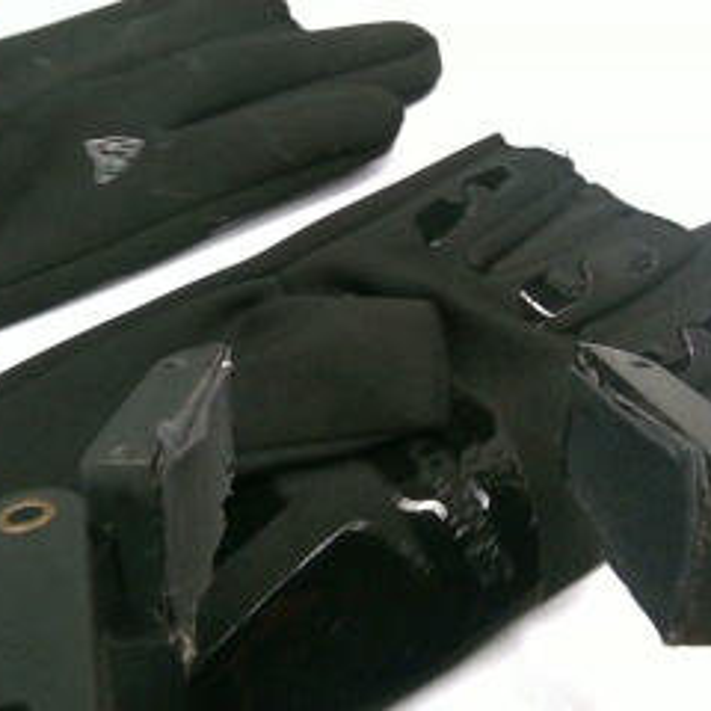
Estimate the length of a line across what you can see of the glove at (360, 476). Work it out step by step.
Physical span ~ 10.0 cm
Edge pixels: (254, 258), (450, 661)
Span in the image = sqrt((450 - 254)**2 + (661 - 258)**2) = 448 px
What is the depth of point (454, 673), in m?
0.117
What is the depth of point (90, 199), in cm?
16.3
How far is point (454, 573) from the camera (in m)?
0.119
